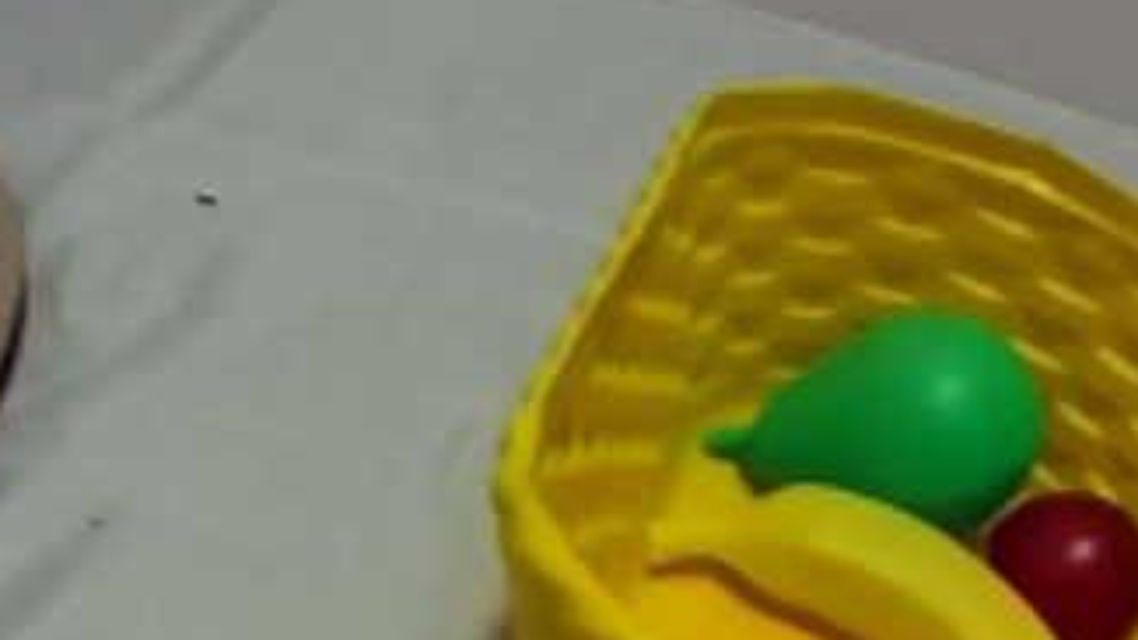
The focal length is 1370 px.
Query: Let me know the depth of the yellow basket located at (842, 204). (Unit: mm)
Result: 369
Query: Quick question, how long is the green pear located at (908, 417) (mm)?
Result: 72
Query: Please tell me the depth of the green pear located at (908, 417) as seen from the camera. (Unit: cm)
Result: 35.0
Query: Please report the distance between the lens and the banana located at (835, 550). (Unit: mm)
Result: 338
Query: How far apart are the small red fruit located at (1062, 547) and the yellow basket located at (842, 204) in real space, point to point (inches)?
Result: 4.4
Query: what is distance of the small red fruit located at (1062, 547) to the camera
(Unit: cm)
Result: 33.9
